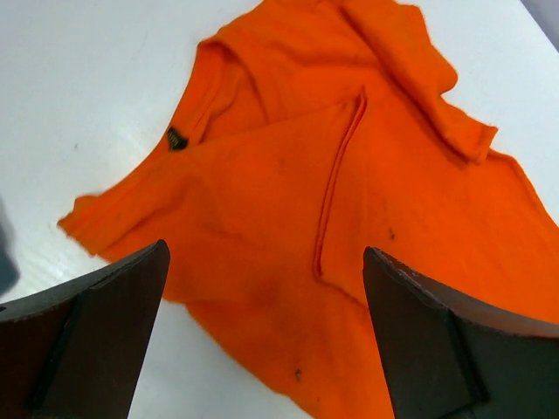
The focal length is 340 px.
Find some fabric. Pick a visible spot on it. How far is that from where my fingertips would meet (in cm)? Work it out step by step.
Where the fingertips would meet: pixel (264, 252), depth ~ 14.9 cm
Fabric: pixel (328, 150), depth ~ 28.1 cm
Forward = object depth - fingertip depth = 28.1 - 14.9 = 13.2 cm
Right of the fingertips ~ 4.8 cm
Down from the fingertips ~ -6.8 cm
Total distance = sqrt(forward**2 + right**2 + down**2) = sqrt(13.2**2 + 4.8**2 + (-6.8)**2) = 15.6 cm
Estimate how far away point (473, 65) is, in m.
0.332
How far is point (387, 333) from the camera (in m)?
0.115
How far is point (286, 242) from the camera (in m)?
0.270
